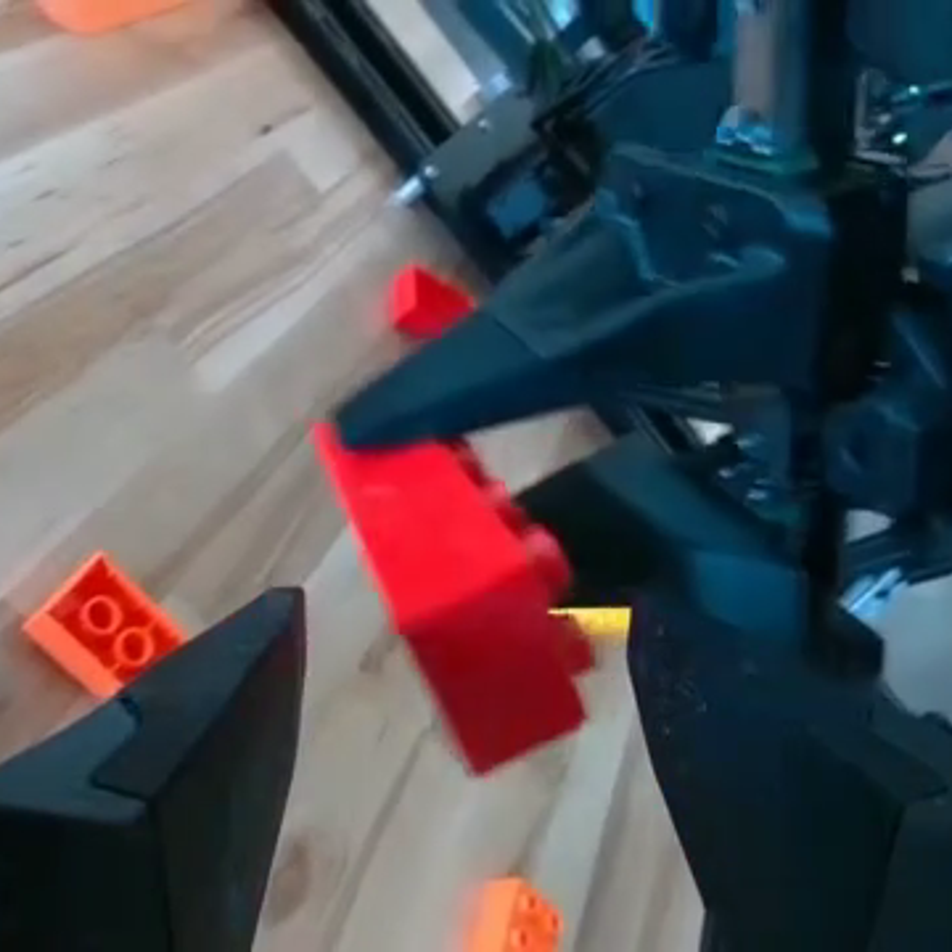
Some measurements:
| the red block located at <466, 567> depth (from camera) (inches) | 4.4 |
